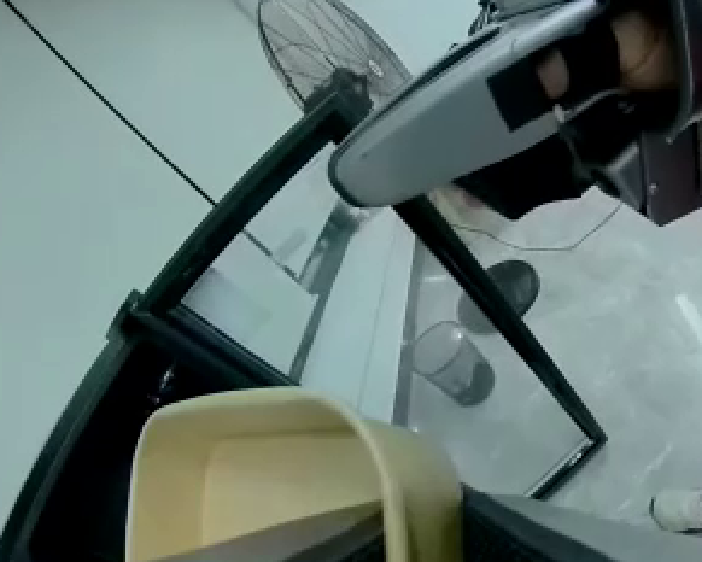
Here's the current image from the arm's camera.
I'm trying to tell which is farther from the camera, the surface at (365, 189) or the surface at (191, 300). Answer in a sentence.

Of the surface at (365, 189) and the surface at (191, 300), the more distant from the viewpoint is the surface at (191, 300).

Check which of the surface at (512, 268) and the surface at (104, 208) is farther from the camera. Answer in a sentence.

In terms of distance to the camera, between the surface at (512, 268) and the surface at (104, 208) the larger belongs to the surface at (512, 268).

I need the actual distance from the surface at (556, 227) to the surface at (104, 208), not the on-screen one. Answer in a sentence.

The distance of the surface at (556, 227) from the surface at (104, 208) is about 1.97 m.

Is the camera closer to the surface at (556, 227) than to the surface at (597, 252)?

no

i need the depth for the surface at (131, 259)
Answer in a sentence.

In camera coordinates, the surface at (131, 259) has a depth of 1.29 m.

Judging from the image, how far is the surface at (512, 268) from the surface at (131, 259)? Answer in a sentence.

Measured point to point, the surface at (512, 268) and the surface at (131, 259) are 1.63 m apart.

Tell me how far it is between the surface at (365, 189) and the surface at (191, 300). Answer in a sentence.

The real-world distance between the surface at (365, 189) and the surface at (191, 300) is approximately 0.44 m.

